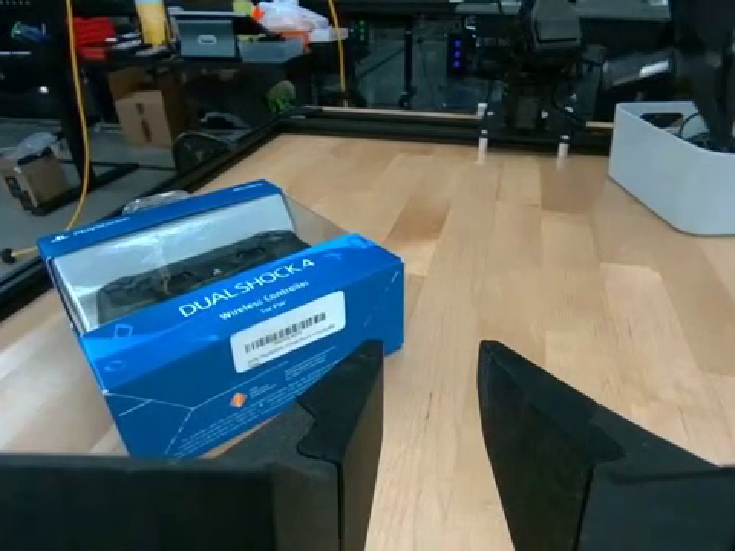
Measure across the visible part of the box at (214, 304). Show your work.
Physical span ≈ 16.7 cm
Edge pixels: (87, 360), (367, 239)
Span in pixels = √((367 − 87)² + (360 − 239)²) = 305 px
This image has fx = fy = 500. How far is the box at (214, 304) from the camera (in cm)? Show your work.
Distance = focal length × physical span ÷ span in pixels = 500 × 16.7 ÷ 305 = 27.4 cm
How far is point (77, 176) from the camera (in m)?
2.955
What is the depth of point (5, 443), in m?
0.265
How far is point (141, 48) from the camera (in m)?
2.070
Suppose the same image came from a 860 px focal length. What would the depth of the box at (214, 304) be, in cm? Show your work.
Distance = focal length × physical span ÷ span in pixels = 860 × 16.7 ÷ 305 = 47.1 cm
